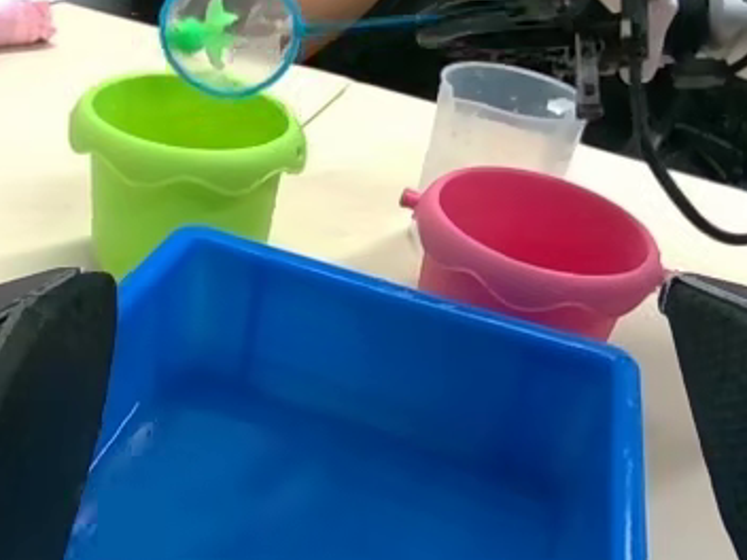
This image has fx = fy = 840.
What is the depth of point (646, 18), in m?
0.391
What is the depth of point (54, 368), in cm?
7.8
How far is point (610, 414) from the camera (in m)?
0.300
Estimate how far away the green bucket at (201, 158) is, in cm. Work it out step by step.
Real span: about 10.2 cm
Endpoints: (93, 183), (302, 136)
Apparent span = sqrt((302 - 93)^2 + (183 - 136)^2) = 214 px
Depth = focal length * real span / apparent span = 840 * 10.2 / 214 = 40.0 cm
